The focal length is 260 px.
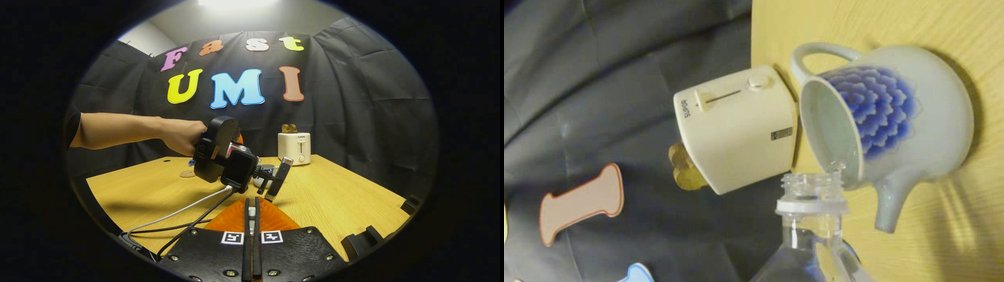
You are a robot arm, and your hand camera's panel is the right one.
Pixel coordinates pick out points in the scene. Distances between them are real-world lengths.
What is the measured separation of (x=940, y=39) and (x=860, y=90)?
0.243 ft

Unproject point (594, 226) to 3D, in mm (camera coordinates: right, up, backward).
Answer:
(-380, -185, -480)

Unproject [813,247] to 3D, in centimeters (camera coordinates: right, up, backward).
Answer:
(2.5, -5.1, -9.9)

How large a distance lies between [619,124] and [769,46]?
326 mm

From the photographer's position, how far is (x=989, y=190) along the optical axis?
95mm

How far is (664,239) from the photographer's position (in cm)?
48.1

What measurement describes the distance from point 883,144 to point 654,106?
0.48 metres

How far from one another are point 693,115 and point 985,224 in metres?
0.35

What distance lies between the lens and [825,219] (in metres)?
0.10

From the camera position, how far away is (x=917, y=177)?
93 mm

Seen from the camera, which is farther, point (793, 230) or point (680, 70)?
point (680, 70)

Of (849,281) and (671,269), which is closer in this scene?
(849,281)

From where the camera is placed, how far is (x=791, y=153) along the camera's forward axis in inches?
18.05

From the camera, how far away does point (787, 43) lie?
1.057ft

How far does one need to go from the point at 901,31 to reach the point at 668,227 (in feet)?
1.72

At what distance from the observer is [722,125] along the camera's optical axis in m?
0.35

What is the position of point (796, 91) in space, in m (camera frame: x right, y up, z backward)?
(0.058, 0.082, -0.362)

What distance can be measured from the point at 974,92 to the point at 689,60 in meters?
0.50

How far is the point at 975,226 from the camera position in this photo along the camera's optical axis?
107mm

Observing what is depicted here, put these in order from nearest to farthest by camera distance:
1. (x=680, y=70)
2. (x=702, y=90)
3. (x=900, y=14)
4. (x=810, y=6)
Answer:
(x=900, y=14), (x=810, y=6), (x=702, y=90), (x=680, y=70)

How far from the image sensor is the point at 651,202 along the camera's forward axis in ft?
1.58

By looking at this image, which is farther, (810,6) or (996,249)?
(810,6)

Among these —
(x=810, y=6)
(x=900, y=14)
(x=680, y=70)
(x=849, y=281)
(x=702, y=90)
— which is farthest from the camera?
(x=680, y=70)
